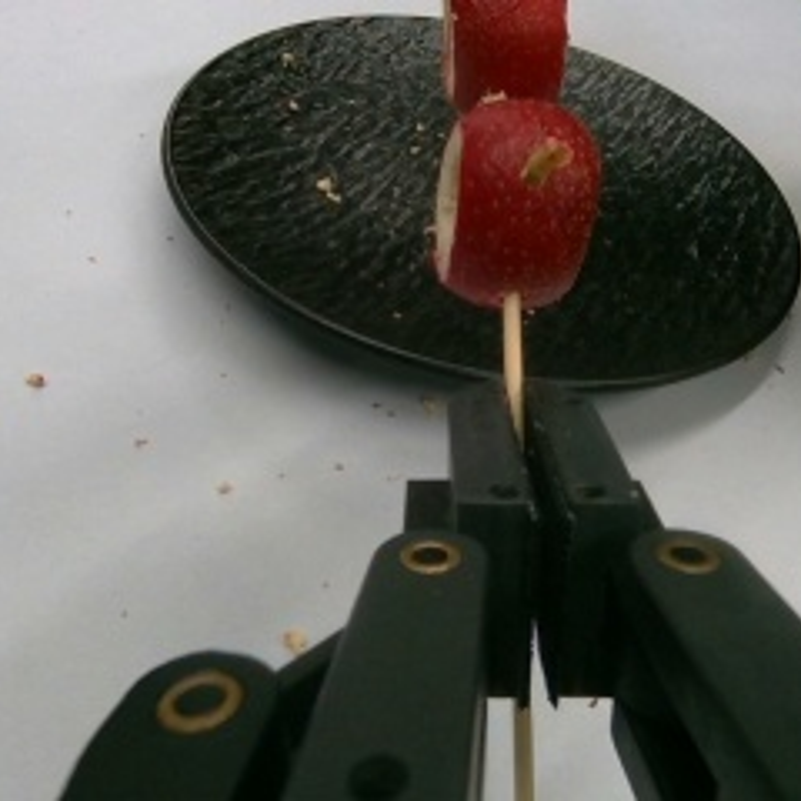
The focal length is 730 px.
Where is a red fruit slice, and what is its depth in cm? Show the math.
Pixel: (518, 181)
Opposite edges: (513, 293), (523, 100)
Size in the image = √((523 − 513)² + (293 − 100)²) = 193 px
True size ≈ 2.6 cm
Depth = focal length × true size / size in the image = 730 × 2.6 / 193 = 9.8 cm
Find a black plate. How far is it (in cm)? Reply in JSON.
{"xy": [315, 105], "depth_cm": 25.9}
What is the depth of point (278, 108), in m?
0.249
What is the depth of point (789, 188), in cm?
30.9
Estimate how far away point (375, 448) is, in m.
0.180
